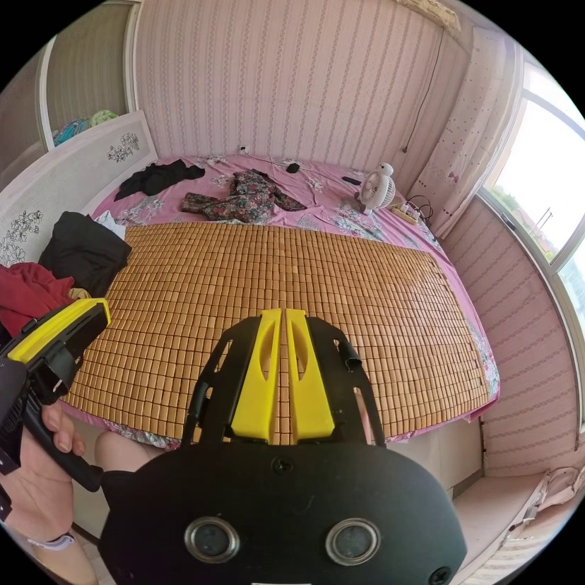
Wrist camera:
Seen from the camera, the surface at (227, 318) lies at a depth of 55.4 centimetres.
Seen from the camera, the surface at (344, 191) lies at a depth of 122.1 centimetres.
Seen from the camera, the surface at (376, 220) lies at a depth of 106.0 centimetres.
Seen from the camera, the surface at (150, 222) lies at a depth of 79.8 centimetres.
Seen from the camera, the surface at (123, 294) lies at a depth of 53.8 centimetres.
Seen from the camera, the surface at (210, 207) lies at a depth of 80.9 centimetres.
